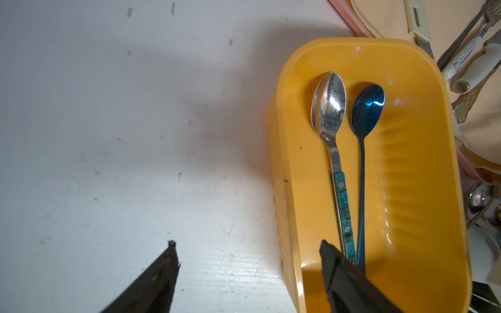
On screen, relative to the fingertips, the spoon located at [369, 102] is higher.
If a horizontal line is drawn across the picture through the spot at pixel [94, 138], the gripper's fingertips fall below it.
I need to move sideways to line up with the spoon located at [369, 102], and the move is 13 cm to the right.
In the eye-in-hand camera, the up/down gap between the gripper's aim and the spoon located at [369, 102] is 5 cm up.
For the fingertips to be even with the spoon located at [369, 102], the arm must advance 13 cm.
